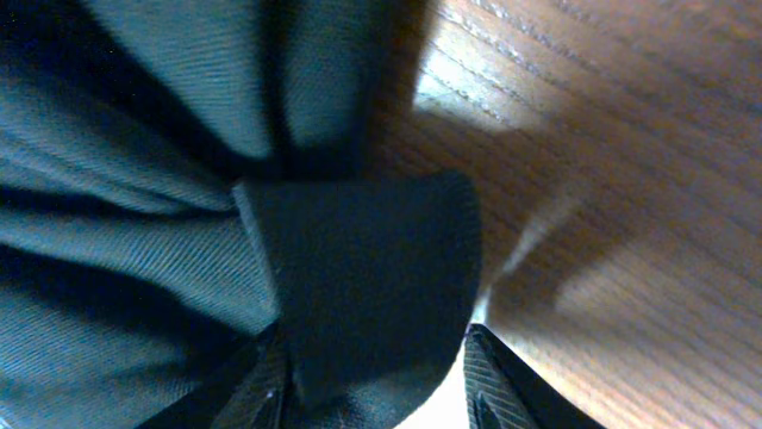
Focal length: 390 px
To face the black fabric seen at (173,99) head-on, the hand should translate 0.050 m to the left and 0.057 m up.
Along the camera's viewing axis, the black fabric seen at (173,99) is 0.093 m out.
